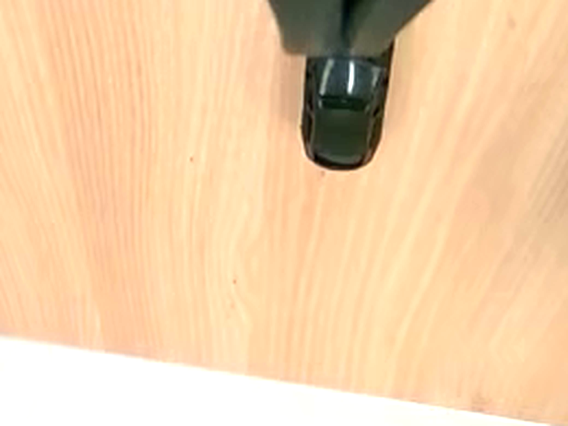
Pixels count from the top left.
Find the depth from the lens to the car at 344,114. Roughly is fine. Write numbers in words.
Two hundred seventy-four millimetres
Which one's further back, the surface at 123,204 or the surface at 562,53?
The surface at 123,204
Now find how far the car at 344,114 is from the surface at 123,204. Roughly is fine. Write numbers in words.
One hundred thirty-three millimetres
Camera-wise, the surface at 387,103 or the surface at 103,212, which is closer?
The surface at 387,103
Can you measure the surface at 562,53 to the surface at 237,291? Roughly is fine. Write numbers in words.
One hundred ninety-eight millimetres
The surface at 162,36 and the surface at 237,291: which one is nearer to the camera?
The surface at 162,36
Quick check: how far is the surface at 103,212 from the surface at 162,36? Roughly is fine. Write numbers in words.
One hundred eleven millimetres
